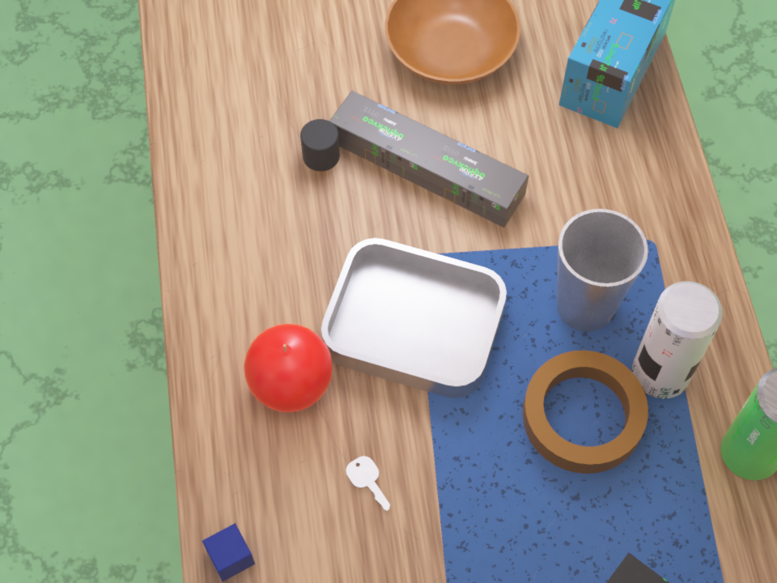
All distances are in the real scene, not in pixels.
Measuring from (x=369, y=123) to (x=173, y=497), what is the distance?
720 mm

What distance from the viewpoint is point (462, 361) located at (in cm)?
116.5

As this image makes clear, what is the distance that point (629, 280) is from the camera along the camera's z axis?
108.0cm

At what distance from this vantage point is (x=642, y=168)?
1268mm

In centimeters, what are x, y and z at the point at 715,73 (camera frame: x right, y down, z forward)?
(53.3, -35.6, 207.5)

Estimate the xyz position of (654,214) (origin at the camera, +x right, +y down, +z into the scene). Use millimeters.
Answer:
(260, -76, 1243)

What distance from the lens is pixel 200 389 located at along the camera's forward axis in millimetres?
1157

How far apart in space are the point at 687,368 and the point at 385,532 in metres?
0.295

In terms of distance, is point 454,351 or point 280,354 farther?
point 454,351

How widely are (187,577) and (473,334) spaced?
33.6 cm

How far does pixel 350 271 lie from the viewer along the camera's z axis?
1.196m

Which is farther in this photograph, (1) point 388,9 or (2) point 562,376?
(1) point 388,9

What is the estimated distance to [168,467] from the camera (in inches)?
69.36

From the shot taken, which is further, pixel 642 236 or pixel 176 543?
pixel 176 543

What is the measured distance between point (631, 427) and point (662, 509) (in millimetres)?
75

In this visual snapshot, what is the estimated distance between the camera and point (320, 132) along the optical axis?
1.241 m

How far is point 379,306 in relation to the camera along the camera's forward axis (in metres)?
1.191
